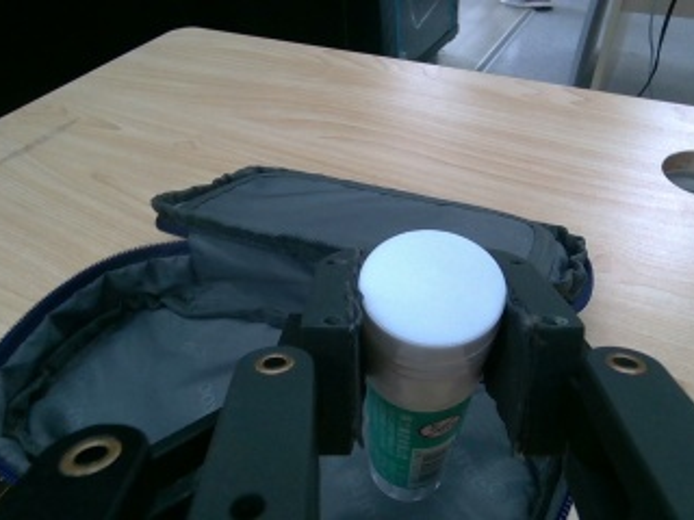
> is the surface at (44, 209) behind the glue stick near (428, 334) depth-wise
Yes
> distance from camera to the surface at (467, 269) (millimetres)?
87 mm
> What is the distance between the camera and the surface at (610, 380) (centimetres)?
6 cm
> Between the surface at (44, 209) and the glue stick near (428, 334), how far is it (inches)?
14 in
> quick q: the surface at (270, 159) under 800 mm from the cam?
Yes
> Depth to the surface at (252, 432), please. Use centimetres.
6 cm
